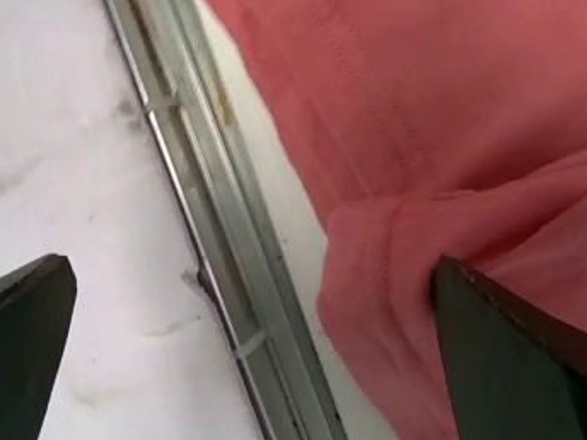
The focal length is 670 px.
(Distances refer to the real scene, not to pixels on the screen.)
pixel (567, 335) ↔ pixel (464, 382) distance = 3.3 cm
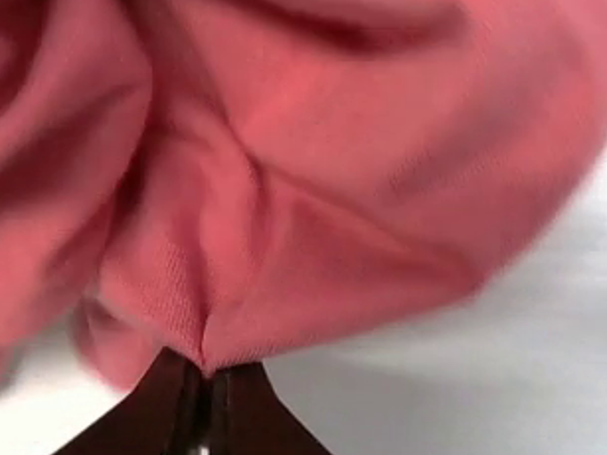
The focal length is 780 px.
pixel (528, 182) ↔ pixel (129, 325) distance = 7.0 cm
